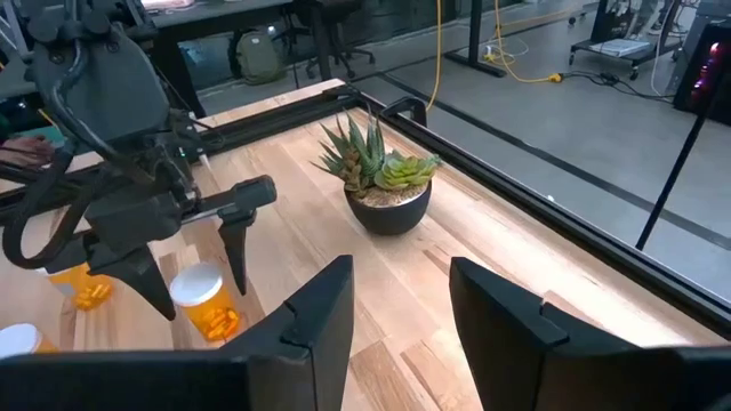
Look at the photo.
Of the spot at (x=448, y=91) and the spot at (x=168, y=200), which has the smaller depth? the spot at (x=168, y=200)
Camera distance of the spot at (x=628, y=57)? 109 in
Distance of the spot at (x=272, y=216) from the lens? 20 in
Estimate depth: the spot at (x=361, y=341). 13 in
